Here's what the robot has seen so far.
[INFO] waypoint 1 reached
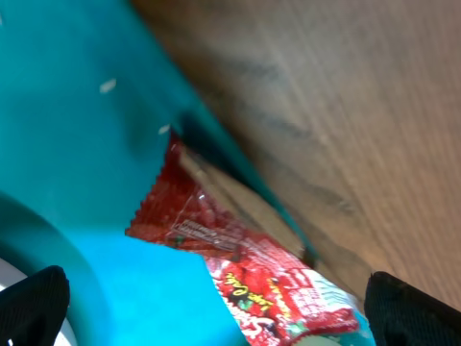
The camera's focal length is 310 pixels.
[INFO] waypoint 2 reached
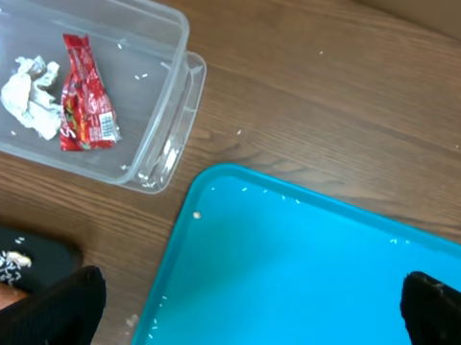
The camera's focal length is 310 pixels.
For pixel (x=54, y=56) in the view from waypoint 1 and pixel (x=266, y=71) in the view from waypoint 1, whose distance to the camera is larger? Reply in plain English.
Measured from the camera, the farther of pixel (x=54, y=56) in the view from waypoint 1 and pixel (x=266, y=71) in the view from waypoint 1 is pixel (x=266, y=71) in the view from waypoint 1.
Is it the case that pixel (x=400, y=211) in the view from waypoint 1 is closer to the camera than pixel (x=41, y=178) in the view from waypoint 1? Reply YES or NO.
NO
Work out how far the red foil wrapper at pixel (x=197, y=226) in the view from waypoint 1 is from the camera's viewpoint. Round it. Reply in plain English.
Looking through the camera, the red foil wrapper at pixel (x=197, y=226) in the view from waypoint 1 is about 0.12 m away.
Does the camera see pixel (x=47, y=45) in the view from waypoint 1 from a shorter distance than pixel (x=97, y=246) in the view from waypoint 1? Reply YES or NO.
YES
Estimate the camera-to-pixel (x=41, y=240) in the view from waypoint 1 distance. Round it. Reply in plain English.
The distance between the lens and pixel (x=41, y=240) in the view from waypoint 1 is 0.14 m.
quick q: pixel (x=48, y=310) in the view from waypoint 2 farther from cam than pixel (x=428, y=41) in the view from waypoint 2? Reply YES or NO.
NO
